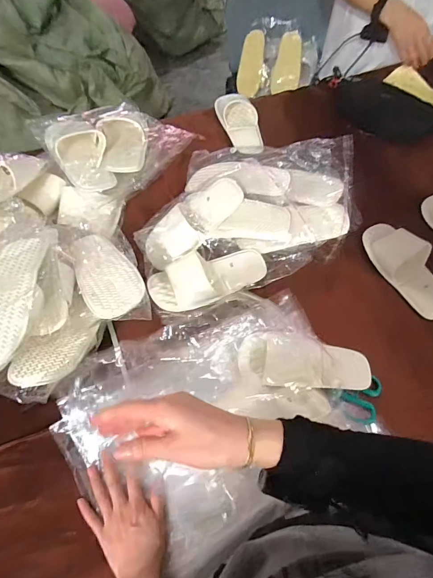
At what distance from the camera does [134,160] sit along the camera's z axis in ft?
2.699

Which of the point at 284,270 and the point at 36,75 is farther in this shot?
the point at 36,75

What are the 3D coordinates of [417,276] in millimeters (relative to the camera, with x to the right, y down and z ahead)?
(407, -24, 685)

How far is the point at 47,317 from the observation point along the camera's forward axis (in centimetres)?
55.5

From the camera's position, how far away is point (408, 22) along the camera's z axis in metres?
0.872

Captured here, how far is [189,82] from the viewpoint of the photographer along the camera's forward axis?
7.610 ft

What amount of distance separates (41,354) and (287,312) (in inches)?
16.59

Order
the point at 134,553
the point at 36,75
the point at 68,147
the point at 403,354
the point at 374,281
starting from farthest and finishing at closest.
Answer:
the point at 36,75 > the point at 68,147 > the point at 374,281 > the point at 403,354 > the point at 134,553

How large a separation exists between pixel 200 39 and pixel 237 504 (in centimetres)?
271.4

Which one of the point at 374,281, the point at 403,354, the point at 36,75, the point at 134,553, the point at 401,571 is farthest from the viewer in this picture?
the point at 36,75

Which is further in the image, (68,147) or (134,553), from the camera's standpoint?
(68,147)

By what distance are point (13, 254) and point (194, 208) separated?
1.112ft

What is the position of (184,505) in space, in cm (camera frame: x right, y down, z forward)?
(-4.6, 32.0, 48.9)

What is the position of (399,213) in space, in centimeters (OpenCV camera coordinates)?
(42.8, -17.4, 80.3)

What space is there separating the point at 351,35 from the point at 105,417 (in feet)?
4.105

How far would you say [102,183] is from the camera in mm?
754

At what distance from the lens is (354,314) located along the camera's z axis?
2.240 feet

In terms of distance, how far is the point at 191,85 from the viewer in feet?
7.634

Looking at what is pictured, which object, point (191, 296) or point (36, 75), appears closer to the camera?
point (191, 296)

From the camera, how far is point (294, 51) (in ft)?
4.671

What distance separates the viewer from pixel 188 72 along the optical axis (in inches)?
90.11

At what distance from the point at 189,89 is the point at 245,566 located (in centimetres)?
254.7

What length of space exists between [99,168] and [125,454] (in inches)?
26.36
